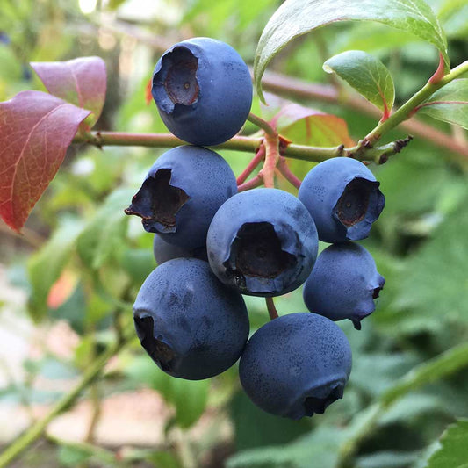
Which would the camera see as farther away: the reddish-purple leaf seen at (x=307, y=124) or the blueberry seen at (x=190, y=320)?
The reddish-purple leaf sits farther back.
For the log: distance between the blueberry cluster seen at (x=247, y=248) and the blueberry seen at (x=190, y=320) in centimeters?
Looks like 1.1 centimetres.
the depth at the blueberry cluster seen at (x=247, y=248) in centimeters?
The blueberry cluster seen at (x=247, y=248) sits about 10.8 centimetres away.
The spot at pixel (x=243, y=324) is how far from the camera in centimeters?
The spot at pixel (x=243, y=324) sits about 11.2 centimetres away.
How far is the spot at pixel (x=197, y=109) from where the picture was taken in centimeters?
Approximately 11.3 centimetres.
Tell me the distance from the viewpoint to the spot at pixel (x=206, y=191). [centimeters]
11.2 centimetres from the camera.
